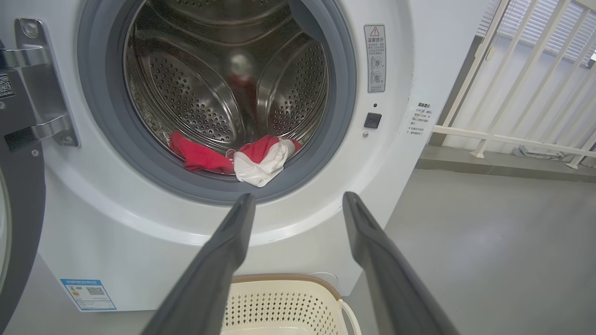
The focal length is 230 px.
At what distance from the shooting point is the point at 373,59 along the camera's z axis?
27.9cm

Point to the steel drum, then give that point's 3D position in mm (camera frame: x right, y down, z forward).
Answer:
(209,93), at (-221, -175, 567)

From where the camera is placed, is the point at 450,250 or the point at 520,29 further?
the point at 520,29

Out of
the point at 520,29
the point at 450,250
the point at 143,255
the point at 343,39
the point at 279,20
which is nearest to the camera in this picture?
the point at 343,39

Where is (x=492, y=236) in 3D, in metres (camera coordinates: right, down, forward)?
(0.768, 0.290, 0.856)

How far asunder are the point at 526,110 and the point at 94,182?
6.495ft

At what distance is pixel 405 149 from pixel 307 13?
230 millimetres

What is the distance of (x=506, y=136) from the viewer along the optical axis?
139.0 cm

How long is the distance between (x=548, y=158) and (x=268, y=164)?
7.212 feet

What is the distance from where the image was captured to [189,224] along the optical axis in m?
0.361

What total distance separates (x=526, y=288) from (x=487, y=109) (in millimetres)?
1066

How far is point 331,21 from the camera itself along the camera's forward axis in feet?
0.810

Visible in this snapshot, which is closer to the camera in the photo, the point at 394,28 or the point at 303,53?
the point at 394,28

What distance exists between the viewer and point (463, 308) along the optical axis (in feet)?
1.887

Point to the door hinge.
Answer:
(41, 88)

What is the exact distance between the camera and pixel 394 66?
0.941 ft

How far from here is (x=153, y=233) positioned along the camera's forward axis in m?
0.341

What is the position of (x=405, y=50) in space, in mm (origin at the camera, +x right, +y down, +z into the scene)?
(133, -138, 272)

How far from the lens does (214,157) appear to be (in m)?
0.380
